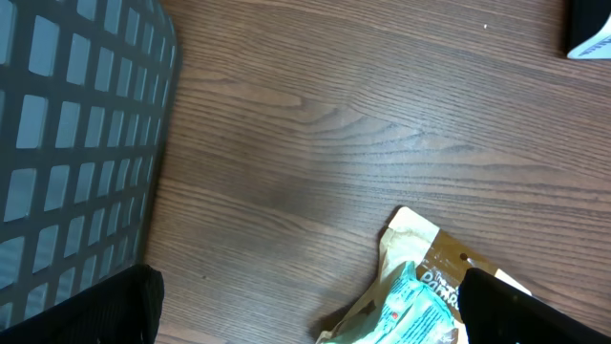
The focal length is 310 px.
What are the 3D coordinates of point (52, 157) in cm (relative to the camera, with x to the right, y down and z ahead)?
(-14.0, -0.9, 16.9)

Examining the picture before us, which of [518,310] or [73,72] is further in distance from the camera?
[73,72]

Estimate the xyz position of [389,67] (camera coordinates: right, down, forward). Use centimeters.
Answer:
(8.4, -10.9, 31.9)

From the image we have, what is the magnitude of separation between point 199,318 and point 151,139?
208 mm

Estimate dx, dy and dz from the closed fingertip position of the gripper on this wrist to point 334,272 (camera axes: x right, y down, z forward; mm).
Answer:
(30, 76, 245)

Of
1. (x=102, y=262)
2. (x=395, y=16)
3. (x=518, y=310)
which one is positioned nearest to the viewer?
(x=518, y=310)

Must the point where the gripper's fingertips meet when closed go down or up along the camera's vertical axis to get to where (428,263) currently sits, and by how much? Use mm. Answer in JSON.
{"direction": "down", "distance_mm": 54}

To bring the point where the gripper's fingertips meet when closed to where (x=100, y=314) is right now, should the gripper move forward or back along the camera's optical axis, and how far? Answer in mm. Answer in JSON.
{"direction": "back", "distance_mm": 25}

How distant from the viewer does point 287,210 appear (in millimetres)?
336

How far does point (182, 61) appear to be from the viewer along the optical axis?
1.077 ft

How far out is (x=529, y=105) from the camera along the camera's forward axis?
31.6 cm

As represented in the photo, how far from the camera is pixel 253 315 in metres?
0.349

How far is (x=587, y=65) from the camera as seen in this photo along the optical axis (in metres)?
0.310

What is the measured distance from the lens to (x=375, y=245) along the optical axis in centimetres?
33.5

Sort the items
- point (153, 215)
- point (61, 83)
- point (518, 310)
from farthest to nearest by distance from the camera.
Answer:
point (153, 215), point (61, 83), point (518, 310)

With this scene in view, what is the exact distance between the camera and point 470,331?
89mm

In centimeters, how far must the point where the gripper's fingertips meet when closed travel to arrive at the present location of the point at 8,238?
15.6

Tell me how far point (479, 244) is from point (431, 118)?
14.4 cm

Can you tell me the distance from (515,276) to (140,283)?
1.226ft

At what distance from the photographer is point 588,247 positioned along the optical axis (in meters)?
0.325

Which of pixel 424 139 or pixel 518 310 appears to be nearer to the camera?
pixel 518 310

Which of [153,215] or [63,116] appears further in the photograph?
[153,215]

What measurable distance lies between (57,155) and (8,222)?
4.1 centimetres

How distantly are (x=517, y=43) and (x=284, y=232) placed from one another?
1.021 feet

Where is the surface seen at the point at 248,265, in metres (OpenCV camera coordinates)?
(-0.066, 0.102, 0.344)

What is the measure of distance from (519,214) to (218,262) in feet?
1.082

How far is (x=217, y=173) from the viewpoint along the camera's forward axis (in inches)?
13.22
